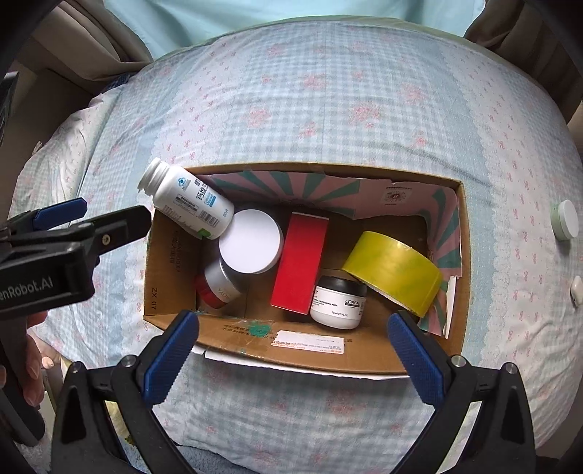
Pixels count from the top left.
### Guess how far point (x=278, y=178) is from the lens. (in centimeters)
Around 20.8 cm

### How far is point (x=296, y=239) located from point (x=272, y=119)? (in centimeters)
Around 21.0 cm

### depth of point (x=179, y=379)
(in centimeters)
Around 28.1 cm

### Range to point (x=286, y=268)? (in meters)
Around 0.233 m

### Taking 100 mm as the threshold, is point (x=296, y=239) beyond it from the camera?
Yes

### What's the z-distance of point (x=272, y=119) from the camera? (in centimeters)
Around 30.7 cm

